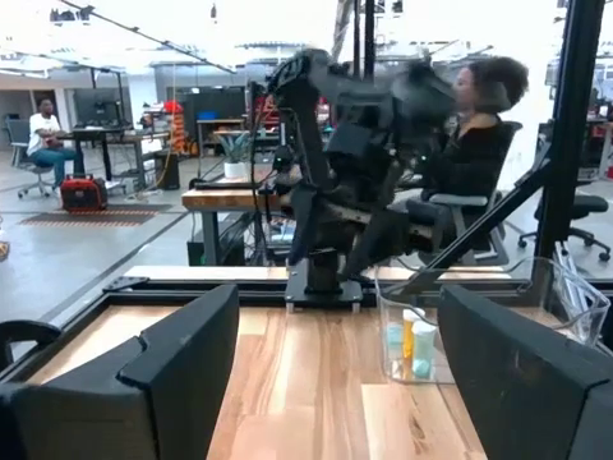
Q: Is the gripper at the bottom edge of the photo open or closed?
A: Open
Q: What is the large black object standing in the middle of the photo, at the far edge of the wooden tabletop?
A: It is a black robot arm.
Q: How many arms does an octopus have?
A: Eight arms
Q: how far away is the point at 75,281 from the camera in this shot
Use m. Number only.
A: 2.97
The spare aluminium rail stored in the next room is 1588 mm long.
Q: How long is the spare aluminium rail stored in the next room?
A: 1588 mm
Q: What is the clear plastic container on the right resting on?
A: The wooden tabletop
